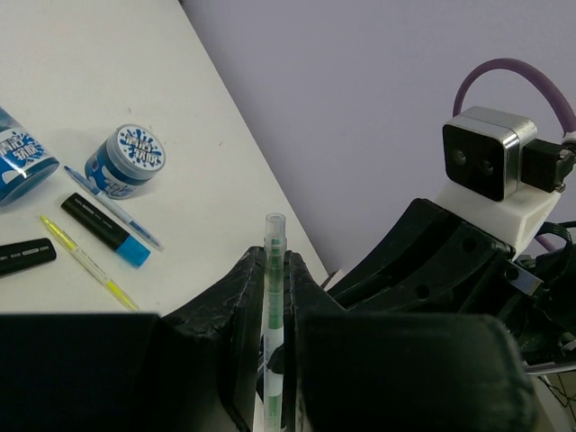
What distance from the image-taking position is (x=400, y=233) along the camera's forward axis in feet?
0.651

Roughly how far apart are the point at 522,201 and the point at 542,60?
518 mm

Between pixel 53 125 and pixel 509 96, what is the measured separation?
66.7 centimetres

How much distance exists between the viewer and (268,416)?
0.184 metres

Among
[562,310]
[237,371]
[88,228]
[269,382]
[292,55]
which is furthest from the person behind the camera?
[292,55]

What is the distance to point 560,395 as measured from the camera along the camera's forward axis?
70.0 centimetres

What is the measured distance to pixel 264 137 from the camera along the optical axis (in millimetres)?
792

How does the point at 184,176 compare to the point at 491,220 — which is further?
the point at 184,176

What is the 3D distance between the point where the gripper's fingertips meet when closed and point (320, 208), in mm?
628

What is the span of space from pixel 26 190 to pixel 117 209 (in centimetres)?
9.5

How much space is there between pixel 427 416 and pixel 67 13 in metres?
0.647

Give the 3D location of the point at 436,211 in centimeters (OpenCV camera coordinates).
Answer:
(8.2, -0.4, 19.4)

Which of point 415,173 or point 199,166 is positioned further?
point 415,173

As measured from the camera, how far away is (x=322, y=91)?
0.712 meters

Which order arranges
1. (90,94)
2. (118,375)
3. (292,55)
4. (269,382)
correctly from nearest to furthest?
(118,375), (269,382), (90,94), (292,55)

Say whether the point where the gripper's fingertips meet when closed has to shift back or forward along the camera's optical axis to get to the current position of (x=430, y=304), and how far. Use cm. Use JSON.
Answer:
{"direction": "forward", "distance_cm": 2.1}

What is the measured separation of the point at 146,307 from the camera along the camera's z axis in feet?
1.306

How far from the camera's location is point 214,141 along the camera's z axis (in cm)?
64.0

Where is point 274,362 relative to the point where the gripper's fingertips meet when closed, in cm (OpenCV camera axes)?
(-0.1, 5.0, 1.6)

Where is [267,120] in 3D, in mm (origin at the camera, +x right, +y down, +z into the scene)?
(-45, -218, 778)

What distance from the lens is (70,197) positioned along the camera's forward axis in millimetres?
373

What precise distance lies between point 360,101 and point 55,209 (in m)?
0.546

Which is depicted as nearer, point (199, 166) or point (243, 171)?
point (199, 166)

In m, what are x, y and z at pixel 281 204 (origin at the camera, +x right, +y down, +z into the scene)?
(-0.014, -0.030, 0.729)

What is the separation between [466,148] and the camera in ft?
0.614

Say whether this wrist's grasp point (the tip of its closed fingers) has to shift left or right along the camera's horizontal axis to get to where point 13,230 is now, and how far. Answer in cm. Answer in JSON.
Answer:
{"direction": "left", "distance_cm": 25.1}

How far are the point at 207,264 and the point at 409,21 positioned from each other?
0.542 metres
